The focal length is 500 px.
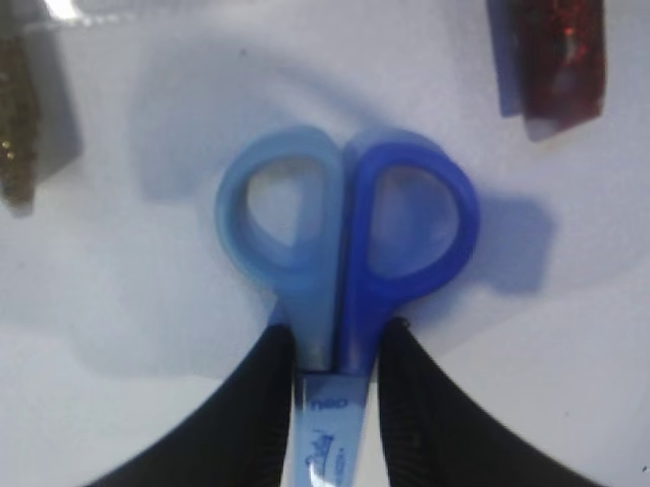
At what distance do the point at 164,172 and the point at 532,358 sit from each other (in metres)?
0.097

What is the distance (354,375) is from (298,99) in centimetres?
6.3

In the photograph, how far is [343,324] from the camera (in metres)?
0.108

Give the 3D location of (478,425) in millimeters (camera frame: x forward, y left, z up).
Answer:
(76, -23, -30)

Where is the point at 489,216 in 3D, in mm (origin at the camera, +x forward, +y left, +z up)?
(106, -35, 2)

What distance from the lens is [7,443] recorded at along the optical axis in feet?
0.431

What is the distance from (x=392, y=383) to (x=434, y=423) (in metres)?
0.022

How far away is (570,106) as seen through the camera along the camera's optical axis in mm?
88

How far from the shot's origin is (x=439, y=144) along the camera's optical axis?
0.324ft

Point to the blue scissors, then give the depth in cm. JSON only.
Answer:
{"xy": [343, 244], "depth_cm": 10.4}

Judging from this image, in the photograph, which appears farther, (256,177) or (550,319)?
(550,319)

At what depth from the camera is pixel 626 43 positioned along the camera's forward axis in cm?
9.2

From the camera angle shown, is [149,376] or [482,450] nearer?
[482,450]

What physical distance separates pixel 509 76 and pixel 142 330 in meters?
0.095

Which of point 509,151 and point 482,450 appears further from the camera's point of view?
point 509,151

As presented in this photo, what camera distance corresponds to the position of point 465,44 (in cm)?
9.0

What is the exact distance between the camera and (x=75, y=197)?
10.1cm

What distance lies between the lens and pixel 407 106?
95 millimetres
